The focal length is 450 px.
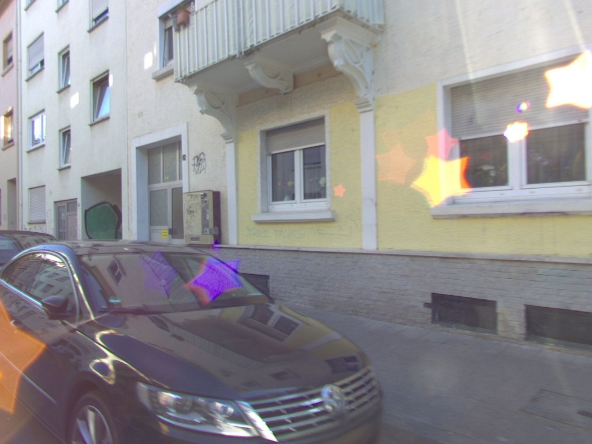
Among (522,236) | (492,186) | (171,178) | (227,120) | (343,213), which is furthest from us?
(171,178)

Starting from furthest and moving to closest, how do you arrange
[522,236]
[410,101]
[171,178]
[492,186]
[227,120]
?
1. [171,178]
2. [227,120]
3. [410,101]
4. [492,186]
5. [522,236]

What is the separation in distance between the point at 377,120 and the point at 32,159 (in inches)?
614

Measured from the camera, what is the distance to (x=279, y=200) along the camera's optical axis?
26.3ft

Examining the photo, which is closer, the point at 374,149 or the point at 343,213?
the point at 374,149

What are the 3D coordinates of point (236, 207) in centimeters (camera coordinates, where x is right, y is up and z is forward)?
(-113, 26, 848)

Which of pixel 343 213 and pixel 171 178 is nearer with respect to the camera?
pixel 343 213

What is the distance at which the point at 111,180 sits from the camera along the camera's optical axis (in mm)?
14397

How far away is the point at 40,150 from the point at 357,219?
14.6 meters

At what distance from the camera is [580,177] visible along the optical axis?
504cm

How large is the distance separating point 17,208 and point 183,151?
1373 centimetres

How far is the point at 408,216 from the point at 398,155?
820 mm

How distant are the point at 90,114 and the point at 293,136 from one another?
8459 mm

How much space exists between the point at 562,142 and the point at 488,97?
965mm

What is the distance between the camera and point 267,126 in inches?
312

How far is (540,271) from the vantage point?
4813 mm

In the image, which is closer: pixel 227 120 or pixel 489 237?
pixel 489 237

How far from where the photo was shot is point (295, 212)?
24.0ft

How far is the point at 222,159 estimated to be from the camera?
8737 mm

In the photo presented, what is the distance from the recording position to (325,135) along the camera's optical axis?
23.5ft

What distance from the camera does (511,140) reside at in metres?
5.84

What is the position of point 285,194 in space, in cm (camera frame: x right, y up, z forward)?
(-20, 50, 857)

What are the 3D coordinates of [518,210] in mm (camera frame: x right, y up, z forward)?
(2445, 122, 5105)
